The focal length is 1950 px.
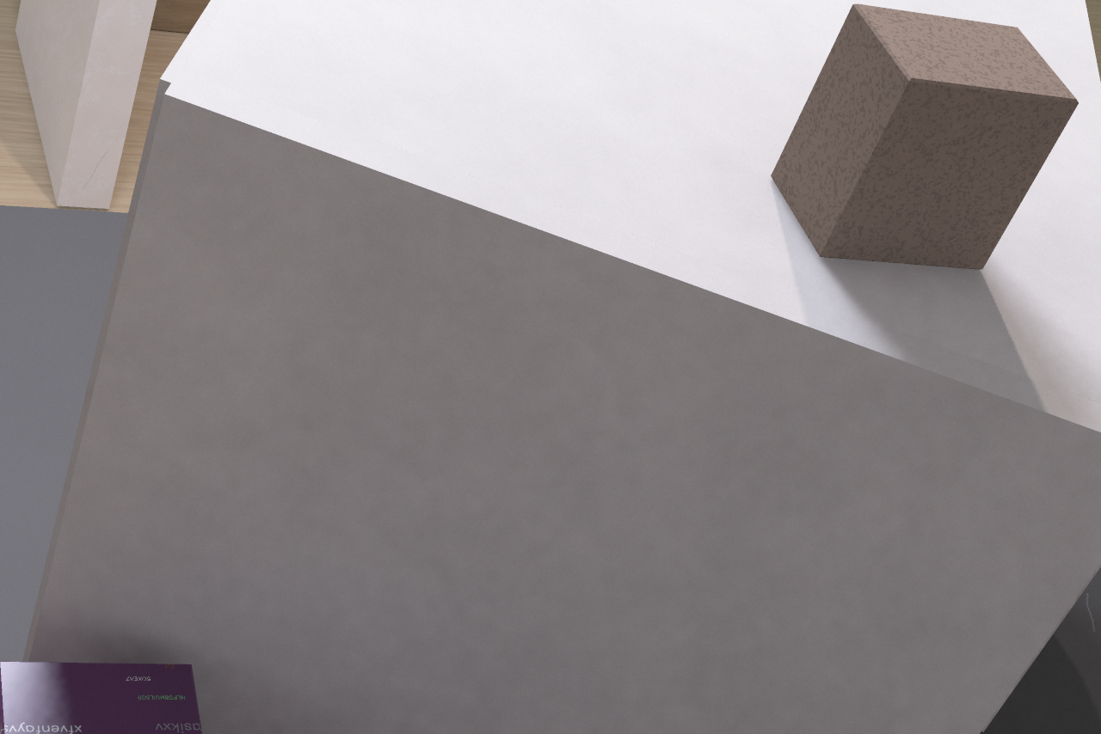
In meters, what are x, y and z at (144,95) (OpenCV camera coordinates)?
(-0.528, -0.354, 2.538)

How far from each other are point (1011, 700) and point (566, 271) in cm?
48.3

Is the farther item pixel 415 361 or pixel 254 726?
pixel 254 726

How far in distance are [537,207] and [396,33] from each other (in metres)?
0.089

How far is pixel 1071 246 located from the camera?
648mm

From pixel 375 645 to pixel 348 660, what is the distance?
1.3 centimetres

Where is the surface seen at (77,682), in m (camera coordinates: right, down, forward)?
(-0.155, 0.104, 0.641)

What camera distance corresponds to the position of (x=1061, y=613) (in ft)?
1.997

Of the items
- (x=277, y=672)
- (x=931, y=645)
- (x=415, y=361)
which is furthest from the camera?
(x=277, y=672)

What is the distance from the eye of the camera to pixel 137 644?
67.5 cm

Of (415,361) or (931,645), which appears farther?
(931,645)

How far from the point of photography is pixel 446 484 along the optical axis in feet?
2.010

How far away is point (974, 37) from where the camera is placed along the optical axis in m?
0.588

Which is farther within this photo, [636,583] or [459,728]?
[459,728]

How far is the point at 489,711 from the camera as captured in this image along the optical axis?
26.37 inches

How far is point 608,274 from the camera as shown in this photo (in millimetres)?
558

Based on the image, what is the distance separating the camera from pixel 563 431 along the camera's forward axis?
594mm

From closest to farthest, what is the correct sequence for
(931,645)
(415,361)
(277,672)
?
(415,361)
(931,645)
(277,672)

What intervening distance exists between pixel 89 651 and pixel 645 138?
0.266 meters

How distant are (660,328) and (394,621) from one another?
153mm

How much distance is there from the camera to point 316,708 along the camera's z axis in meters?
0.681

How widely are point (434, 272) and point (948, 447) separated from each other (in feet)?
0.526

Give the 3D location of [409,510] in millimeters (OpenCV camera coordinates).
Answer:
(-45, 46, 621)
